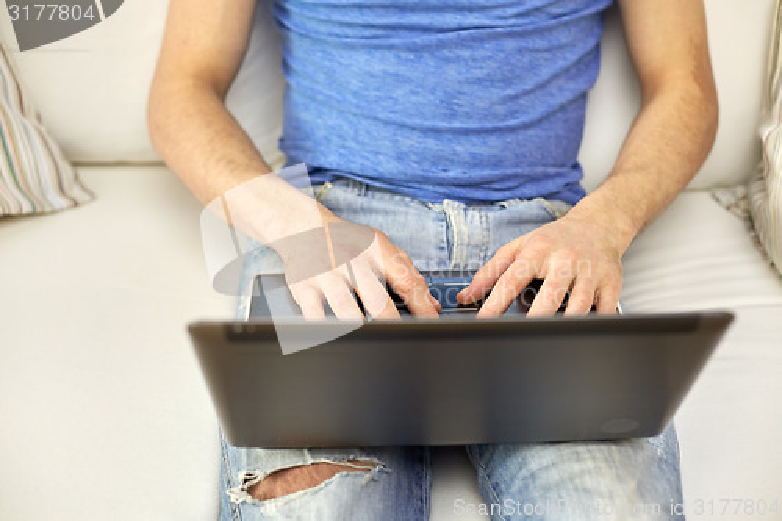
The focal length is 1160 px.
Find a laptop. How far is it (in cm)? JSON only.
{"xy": [448, 371], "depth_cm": 83.5}
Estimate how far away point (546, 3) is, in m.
1.157
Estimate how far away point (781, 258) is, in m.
1.222
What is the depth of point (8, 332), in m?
1.124
